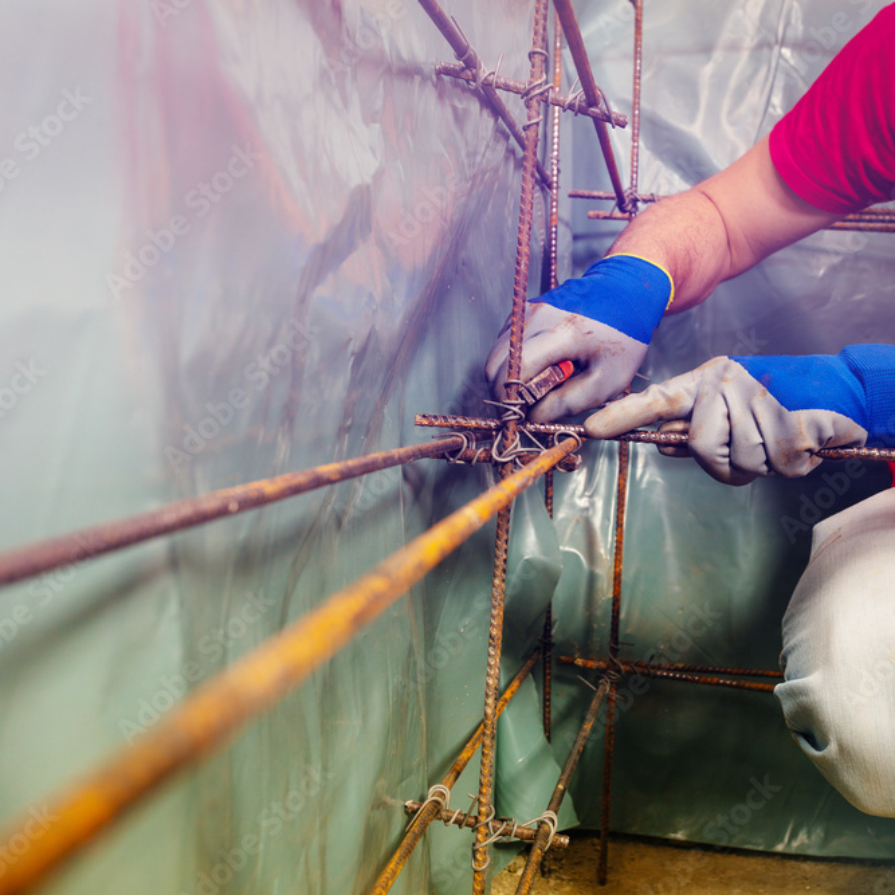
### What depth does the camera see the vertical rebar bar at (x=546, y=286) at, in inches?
It's about 28.7 inches away.

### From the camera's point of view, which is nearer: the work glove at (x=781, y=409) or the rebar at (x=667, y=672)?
The work glove is closest.

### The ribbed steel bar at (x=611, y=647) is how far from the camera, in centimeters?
I'd estimate 73.8 centimeters.

